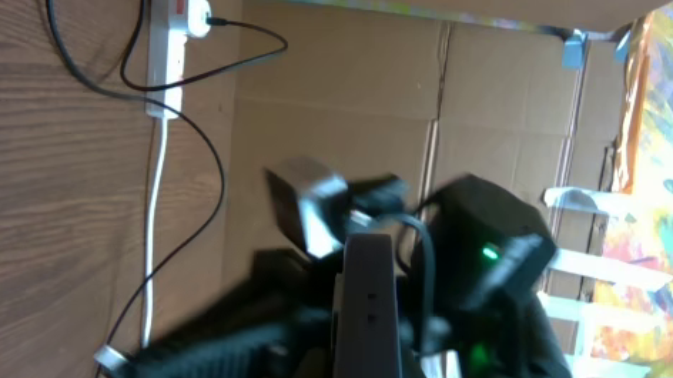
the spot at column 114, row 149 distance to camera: 49.5 cm
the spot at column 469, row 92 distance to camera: 102.9 cm
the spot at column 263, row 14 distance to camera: 101.8 cm
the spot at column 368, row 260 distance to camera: 10.2 cm
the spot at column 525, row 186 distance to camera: 104.8 cm
